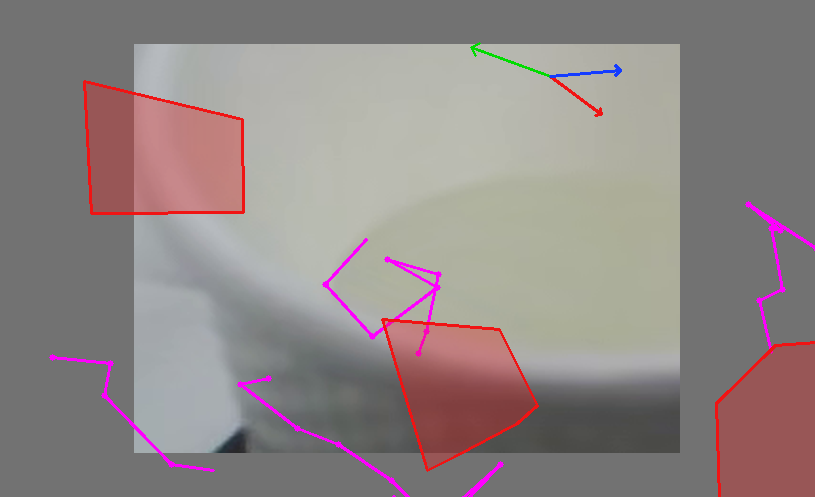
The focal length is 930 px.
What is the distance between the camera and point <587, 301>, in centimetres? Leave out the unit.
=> 14.3
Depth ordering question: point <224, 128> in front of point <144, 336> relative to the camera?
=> yep
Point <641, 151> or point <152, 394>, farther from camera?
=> point <152, 394>
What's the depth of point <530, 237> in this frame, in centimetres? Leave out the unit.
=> 14.0
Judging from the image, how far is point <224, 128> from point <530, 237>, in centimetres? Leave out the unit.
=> 5.4
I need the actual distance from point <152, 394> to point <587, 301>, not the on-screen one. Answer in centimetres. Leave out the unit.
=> 27.4
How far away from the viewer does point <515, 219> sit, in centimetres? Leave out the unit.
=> 13.9
